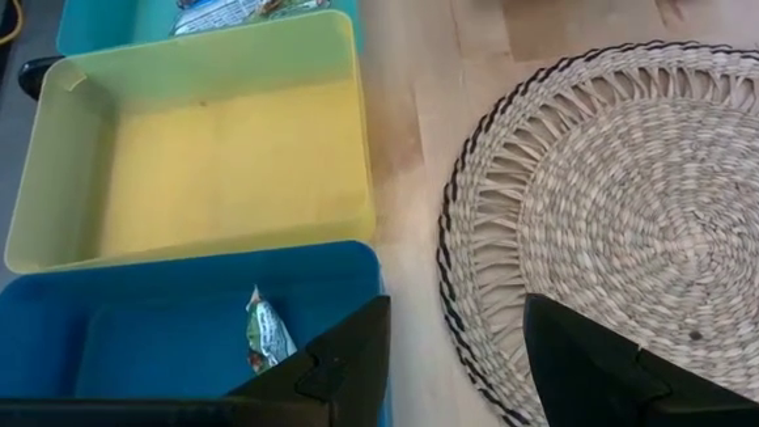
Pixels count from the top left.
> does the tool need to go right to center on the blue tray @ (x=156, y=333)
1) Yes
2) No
2
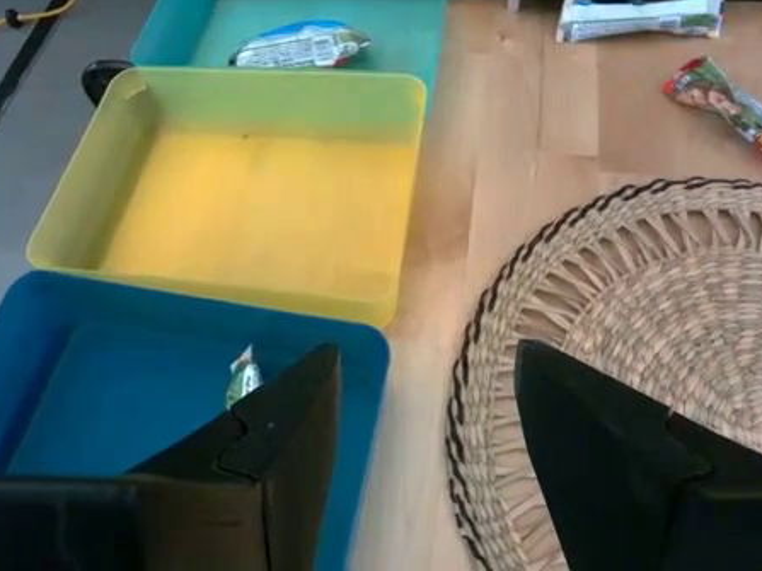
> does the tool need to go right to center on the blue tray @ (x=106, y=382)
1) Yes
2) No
2
